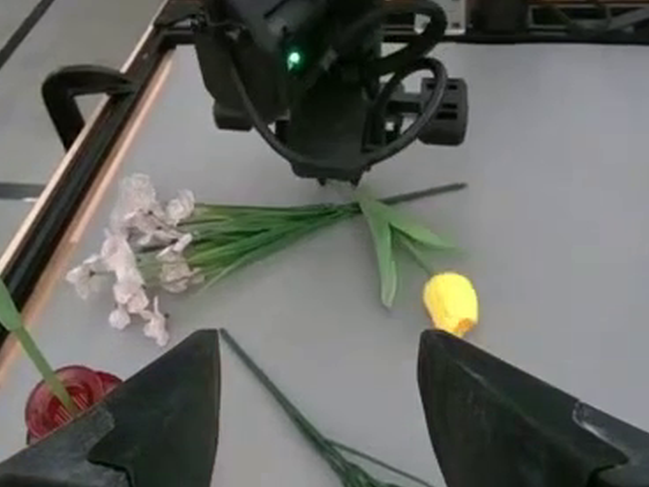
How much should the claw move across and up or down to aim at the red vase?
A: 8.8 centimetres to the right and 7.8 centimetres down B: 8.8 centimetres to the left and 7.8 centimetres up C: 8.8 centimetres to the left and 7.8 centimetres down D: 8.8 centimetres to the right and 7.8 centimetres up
C
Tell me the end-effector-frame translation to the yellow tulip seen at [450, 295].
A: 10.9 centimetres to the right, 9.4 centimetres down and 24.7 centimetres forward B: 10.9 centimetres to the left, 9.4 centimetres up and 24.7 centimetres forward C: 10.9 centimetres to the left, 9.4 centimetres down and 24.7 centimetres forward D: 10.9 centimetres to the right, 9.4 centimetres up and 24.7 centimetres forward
A
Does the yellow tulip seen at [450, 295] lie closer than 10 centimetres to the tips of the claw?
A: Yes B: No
B
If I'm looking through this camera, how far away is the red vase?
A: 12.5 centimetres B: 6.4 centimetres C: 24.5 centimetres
C
